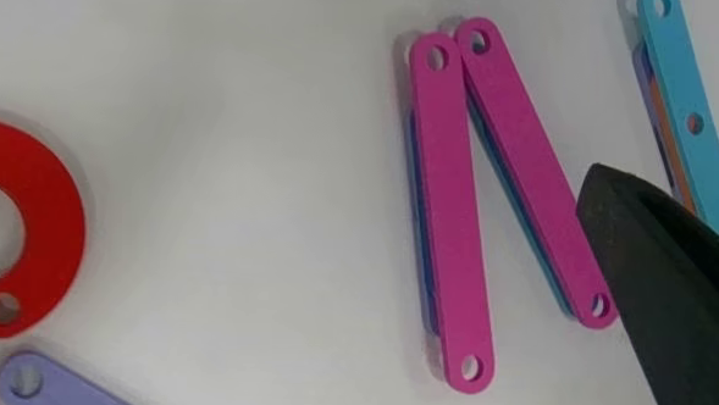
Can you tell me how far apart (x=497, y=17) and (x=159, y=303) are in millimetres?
172

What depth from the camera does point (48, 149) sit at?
0.237 metres

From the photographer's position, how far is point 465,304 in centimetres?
29.4

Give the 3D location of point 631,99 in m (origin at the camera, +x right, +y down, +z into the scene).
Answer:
(0.109, -0.042, 0.349)

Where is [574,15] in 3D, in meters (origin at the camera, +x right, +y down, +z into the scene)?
(0.084, -0.075, 0.338)

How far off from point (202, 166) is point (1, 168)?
0.066m

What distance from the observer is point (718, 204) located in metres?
0.354

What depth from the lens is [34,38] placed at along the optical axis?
0.780 ft

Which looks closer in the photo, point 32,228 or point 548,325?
point 32,228

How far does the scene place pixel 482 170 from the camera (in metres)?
0.314

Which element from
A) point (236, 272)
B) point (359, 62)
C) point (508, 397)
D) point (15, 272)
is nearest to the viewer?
point (15, 272)

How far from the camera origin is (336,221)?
283 mm

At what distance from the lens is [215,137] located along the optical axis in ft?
0.867

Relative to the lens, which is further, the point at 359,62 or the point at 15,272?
the point at 359,62

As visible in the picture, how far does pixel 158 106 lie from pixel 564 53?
16.9cm

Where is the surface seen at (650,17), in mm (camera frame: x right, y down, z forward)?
(114, -74, 343)

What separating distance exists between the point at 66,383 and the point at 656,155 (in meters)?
0.256

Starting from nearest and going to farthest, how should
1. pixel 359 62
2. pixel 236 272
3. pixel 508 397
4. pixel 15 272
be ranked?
1. pixel 15 272
2. pixel 236 272
3. pixel 359 62
4. pixel 508 397

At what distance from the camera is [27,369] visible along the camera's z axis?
22.9 cm

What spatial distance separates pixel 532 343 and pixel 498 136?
8.2 cm

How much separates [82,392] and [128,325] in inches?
1.02

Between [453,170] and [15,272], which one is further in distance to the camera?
[453,170]

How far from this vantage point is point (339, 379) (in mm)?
281
